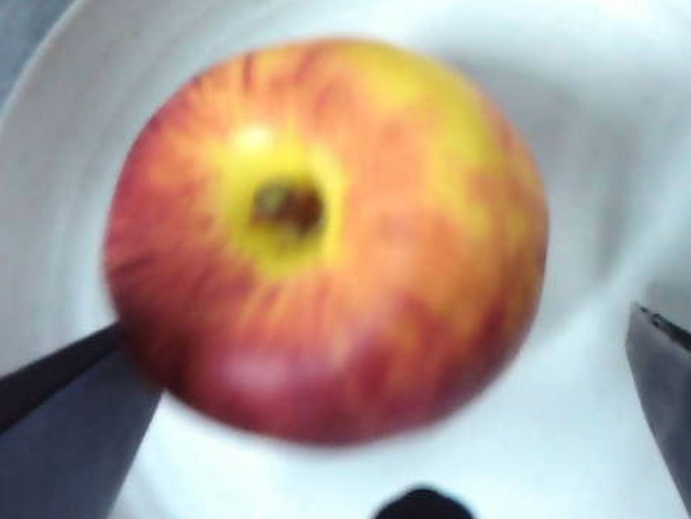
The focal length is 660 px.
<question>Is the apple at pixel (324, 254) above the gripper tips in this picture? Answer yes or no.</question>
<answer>Yes.</answer>
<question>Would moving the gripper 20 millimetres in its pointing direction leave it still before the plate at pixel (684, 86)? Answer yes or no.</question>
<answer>Yes.</answer>
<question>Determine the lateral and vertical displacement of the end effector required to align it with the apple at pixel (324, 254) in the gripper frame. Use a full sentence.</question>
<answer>To line the gripper up with the apple at pixel (324, 254), it should move 14 millimetres to the left and 32 millimetres up.</answer>
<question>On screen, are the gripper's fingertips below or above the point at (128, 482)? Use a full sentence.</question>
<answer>In the photo, the gripper's fingertips are above the point at (128, 482).</answer>
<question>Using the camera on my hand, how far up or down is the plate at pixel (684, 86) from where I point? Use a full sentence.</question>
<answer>In the wrist camera image, the vertical offset of the plate at pixel (684, 86) from the gripper's pointing line is 43 millimetres up.</answer>
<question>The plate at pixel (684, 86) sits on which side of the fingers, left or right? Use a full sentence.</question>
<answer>To center on the plate at pixel (684, 86), the arm must translate right.</answer>
